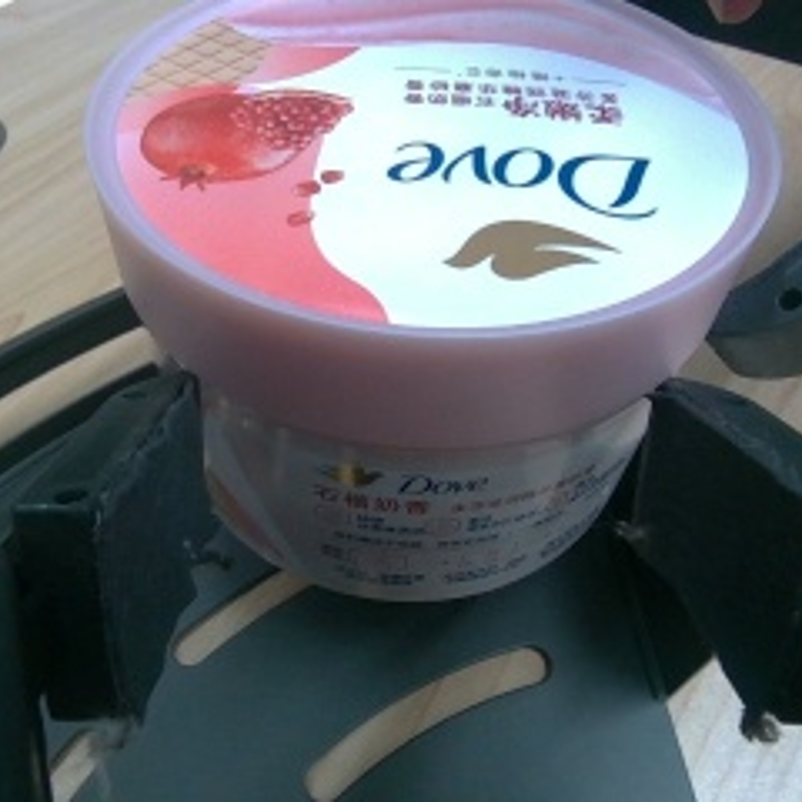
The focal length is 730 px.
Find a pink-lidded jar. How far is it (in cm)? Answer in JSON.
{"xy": [439, 192], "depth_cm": 8.0}
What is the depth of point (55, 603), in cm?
6.8
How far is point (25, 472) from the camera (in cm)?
18.6
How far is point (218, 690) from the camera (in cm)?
15.5
